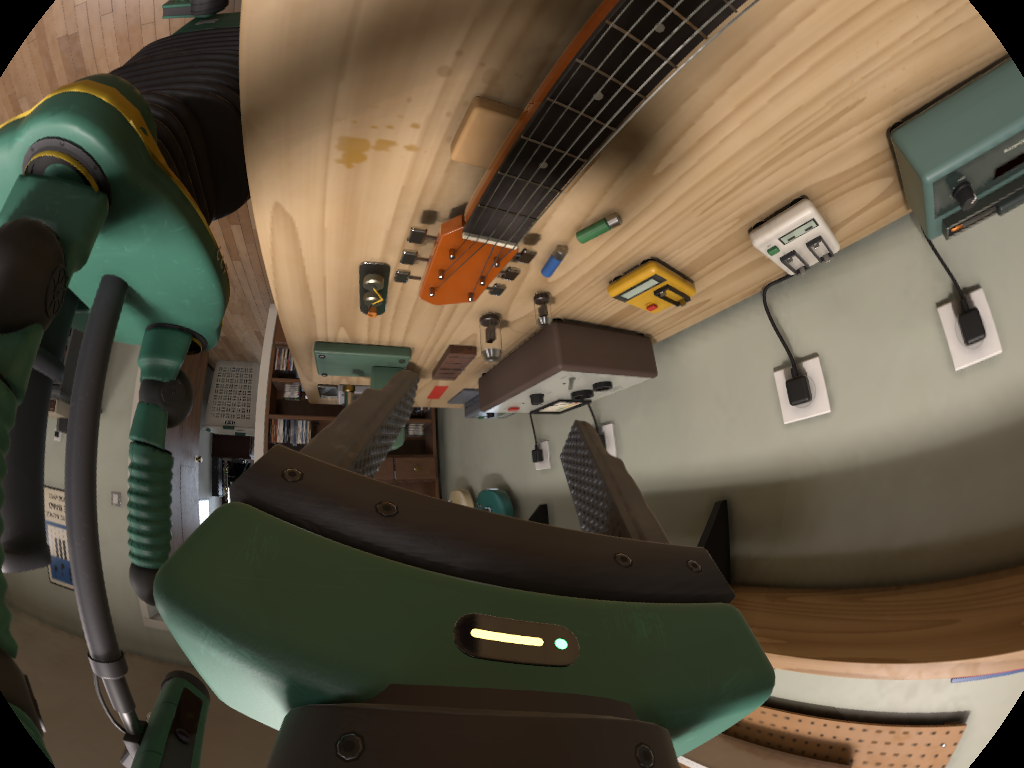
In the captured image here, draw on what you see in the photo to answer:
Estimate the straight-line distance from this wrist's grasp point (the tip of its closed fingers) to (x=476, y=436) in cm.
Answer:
144.5

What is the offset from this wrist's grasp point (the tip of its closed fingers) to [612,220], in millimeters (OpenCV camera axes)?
(106, -173, 124)

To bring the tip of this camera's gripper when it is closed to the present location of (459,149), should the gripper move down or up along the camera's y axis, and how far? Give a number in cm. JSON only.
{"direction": "up", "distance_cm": 17.8}

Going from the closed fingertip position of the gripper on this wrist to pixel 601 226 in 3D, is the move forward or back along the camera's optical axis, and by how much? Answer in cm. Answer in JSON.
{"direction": "forward", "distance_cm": 13.3}

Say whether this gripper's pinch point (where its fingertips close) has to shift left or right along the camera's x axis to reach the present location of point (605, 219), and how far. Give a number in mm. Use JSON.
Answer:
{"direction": "right", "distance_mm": 100}

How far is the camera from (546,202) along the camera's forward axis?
0.768ft

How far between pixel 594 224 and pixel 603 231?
0.01 metres

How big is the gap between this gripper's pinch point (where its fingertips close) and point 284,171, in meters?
0.26

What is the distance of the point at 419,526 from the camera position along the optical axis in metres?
0.06

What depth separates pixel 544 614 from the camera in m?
0.05

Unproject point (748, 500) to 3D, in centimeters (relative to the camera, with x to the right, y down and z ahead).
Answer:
(39.5, 19.4, 48.9)

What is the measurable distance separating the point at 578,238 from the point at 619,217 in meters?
0.05

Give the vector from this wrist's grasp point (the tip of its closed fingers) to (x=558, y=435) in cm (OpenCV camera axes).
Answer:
(14.4, 13.1, 83.6)

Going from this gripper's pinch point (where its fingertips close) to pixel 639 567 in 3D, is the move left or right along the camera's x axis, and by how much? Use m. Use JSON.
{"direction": "right", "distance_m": 0.038}

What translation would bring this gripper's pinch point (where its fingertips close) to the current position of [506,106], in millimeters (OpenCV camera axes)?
(6, -202, 5)

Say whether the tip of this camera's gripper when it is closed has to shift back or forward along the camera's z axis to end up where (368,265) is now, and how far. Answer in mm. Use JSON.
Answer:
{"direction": "forward", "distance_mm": 172}

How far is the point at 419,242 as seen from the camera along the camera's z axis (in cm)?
28.8

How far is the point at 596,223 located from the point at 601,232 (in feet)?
0.03

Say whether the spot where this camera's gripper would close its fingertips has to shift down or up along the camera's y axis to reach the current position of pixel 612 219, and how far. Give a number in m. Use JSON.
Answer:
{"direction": "up", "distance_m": 0.174}

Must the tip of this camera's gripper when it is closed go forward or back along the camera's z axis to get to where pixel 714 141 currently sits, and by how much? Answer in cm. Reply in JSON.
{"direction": "forward", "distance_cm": 2.9}
